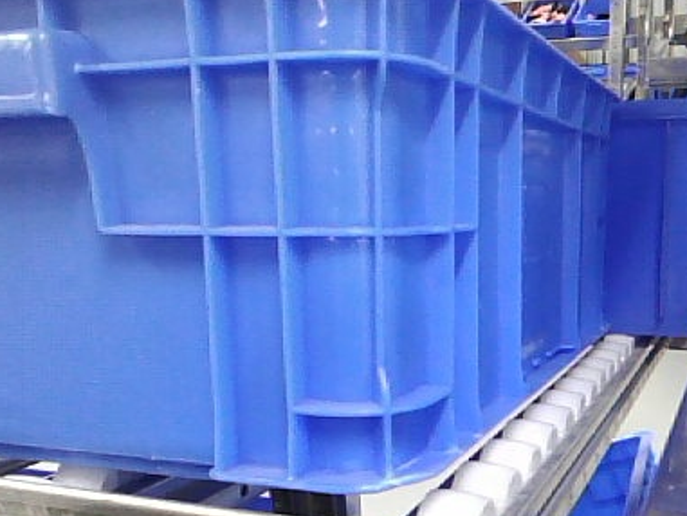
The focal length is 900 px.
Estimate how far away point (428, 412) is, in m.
0.309
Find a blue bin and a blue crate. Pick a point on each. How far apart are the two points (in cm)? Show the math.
Blue bin: at (669, 161), depth ≈ 65.2 cm
Blue crate: at (201, 224), depth ≈ 28.4 cm
Offset in the image plane ≈ 26.0 cm
Depth offset = 65.2 - 28.4 = 36.8 cm
Total distance = √(offset in the image plane² + depth offset²) = √(26.0² + 36.8²) = 45.1 cm
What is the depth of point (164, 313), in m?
0.303
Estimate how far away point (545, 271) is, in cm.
48.6
